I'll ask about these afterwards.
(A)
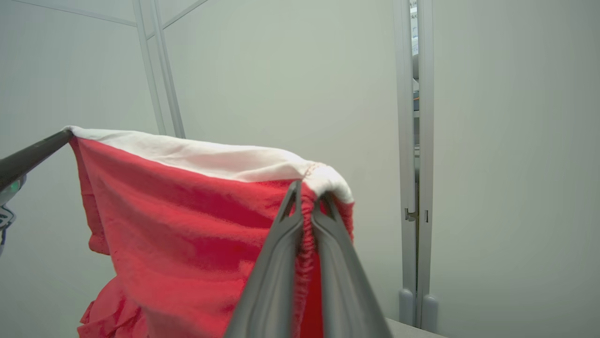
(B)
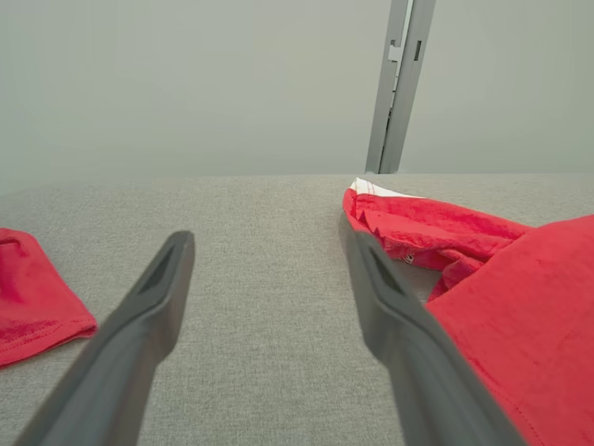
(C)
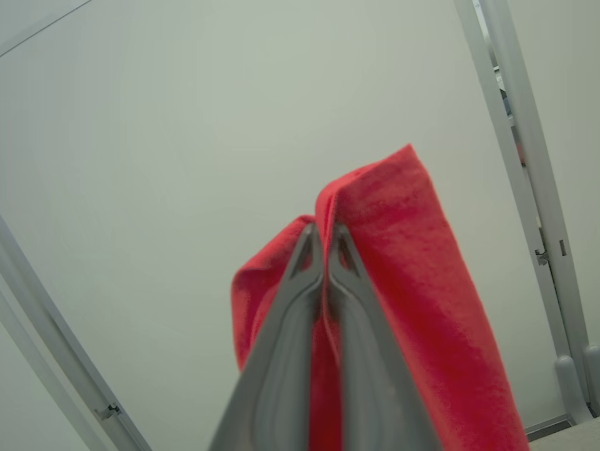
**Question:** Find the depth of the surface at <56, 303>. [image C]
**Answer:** 68 cm

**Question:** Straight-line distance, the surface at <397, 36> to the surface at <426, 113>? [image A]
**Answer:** 20 cm

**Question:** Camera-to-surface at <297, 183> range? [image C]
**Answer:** 59 cm

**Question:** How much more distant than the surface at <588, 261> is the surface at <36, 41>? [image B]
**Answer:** 35 cm

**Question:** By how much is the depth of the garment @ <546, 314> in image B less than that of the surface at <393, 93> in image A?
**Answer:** 34 cm

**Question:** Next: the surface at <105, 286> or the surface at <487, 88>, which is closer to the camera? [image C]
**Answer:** The surface at <487, 88>

